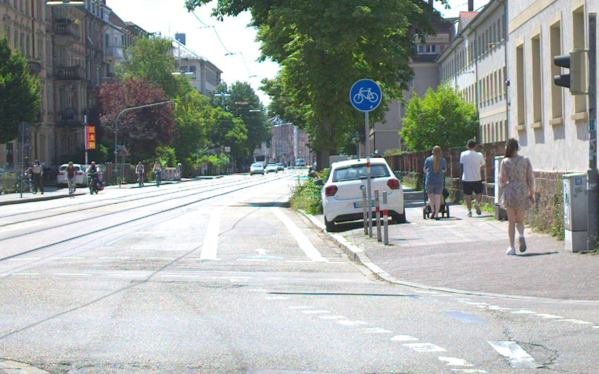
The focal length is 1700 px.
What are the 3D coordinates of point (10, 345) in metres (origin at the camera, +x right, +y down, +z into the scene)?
(-2.30, 1.26, 13.62)

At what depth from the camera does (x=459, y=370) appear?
12409 millimetres

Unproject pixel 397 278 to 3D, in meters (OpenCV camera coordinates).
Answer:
(1.32, 1.23, 22.89)

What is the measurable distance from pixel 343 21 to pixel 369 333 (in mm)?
36877

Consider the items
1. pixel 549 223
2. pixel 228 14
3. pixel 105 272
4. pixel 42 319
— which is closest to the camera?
pixel 42 319

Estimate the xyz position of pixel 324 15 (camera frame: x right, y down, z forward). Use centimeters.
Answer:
(76, -518, 5189)

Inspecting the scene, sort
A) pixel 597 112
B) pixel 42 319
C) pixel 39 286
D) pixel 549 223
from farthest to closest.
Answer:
pixel 549 223, pixel 597 112, pixel 39 286, pixel 42 319

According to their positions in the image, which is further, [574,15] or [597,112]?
[574,15]

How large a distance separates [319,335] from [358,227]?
2162 cm

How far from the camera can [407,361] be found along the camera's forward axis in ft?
42.3

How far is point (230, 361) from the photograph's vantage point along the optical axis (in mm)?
12573

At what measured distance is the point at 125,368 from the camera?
12.3 meters

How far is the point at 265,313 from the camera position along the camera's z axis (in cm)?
1701

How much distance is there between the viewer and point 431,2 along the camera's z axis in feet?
207

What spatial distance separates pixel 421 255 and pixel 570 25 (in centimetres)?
468

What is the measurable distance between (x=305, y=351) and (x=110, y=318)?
328cm

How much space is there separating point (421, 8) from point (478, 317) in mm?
42678

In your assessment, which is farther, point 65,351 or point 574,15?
point 574,15

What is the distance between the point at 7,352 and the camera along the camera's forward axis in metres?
13.1

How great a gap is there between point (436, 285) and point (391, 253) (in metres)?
5.96

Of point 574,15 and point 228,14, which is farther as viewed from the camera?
point 228,14

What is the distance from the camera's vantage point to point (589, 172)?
2586 cm

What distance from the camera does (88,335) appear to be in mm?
14531
